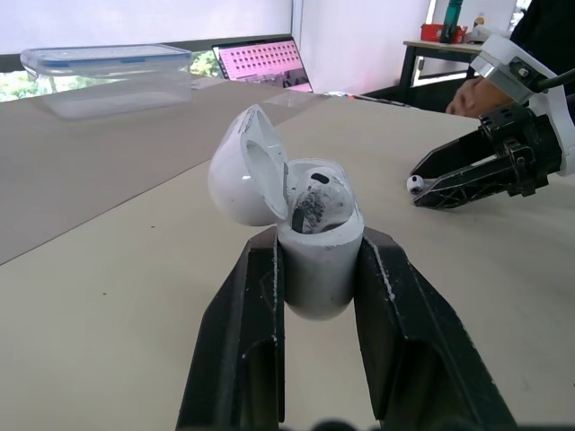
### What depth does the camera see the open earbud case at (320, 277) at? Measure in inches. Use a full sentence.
Measured from the camera, the open earbud case at (320, 277) is 3.1 in away.

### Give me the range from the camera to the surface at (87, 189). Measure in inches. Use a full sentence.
Seen from the camera, the surface at (87, 189) lies at a depth of 11.1 in.

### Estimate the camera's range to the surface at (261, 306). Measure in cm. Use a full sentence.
The range from the camera to the surface at (261, 306) is 6.3 cm.

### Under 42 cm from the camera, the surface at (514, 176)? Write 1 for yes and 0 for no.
1

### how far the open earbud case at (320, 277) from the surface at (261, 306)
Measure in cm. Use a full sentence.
From the open earbud case at (320, 277) to the surface at (261, 306) it is 2.0 cm.

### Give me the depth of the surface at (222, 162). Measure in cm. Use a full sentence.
Measured from the camera, the surface at (222, 162) is 7.1 cm away.

